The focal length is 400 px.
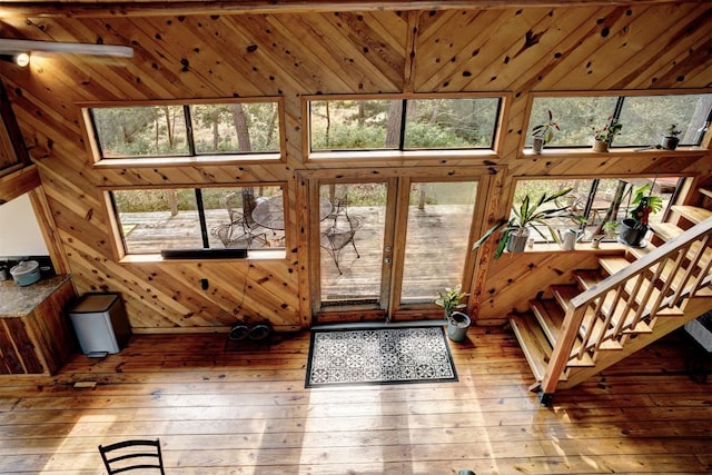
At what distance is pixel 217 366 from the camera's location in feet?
14.6

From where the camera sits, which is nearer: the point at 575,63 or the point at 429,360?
the point at 575,63

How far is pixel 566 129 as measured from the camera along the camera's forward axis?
4129mm

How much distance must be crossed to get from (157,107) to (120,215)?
1.31 metres

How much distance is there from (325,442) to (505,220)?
291 cm

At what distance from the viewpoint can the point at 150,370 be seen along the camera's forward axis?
4375 mm

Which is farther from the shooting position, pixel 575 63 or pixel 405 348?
pixel 405 348

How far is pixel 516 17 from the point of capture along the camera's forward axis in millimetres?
3488

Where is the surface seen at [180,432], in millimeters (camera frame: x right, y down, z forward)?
(-1618, 1797, 3713)

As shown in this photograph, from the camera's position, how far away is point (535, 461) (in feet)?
11.5

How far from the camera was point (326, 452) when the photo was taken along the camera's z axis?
3549 millimetres

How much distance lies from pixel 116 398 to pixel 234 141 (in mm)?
2836

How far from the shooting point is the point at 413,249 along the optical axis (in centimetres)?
473

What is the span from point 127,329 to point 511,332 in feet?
15.2

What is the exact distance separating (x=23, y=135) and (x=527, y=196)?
4946 mm

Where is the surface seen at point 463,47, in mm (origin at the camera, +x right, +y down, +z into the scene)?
(960, -1701, 3596)

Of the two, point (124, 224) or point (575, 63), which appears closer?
point (575, 63)

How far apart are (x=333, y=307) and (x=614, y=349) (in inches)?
117

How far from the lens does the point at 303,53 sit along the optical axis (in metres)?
3.57

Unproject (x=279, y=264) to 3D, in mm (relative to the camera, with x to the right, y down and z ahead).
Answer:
(-863, 302, 4555)

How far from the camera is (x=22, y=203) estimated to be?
417 cm
